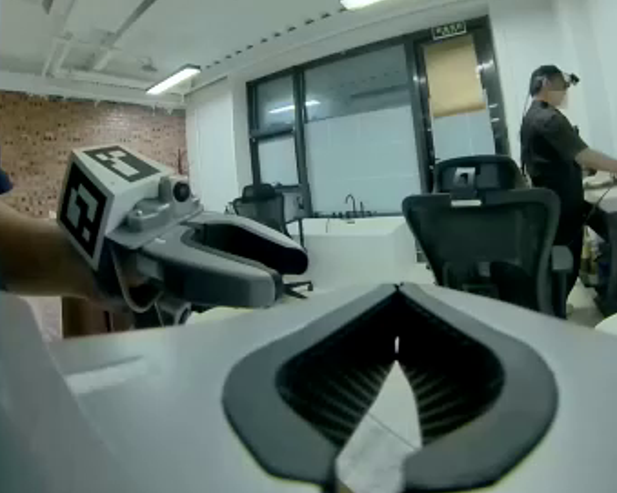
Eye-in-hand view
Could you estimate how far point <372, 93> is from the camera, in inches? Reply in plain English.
From where the picture was taken, point <372, 93> is about 106.7 inches away.
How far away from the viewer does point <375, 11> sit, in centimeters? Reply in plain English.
Point <375, 11> has a depth from the camera of 200.5 centimeters.
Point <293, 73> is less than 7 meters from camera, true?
Yes.
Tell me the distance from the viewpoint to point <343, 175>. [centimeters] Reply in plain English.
From where the picture was taken, point <343, 175> is about 326.5 centimeters away.
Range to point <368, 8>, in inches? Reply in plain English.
The distance from the camera to point <368, 8> is 80.0 inches.
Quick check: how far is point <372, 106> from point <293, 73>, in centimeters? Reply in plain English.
A straight line from point <372, 106> to point <293, 73> would be 127.4 centimeters long.
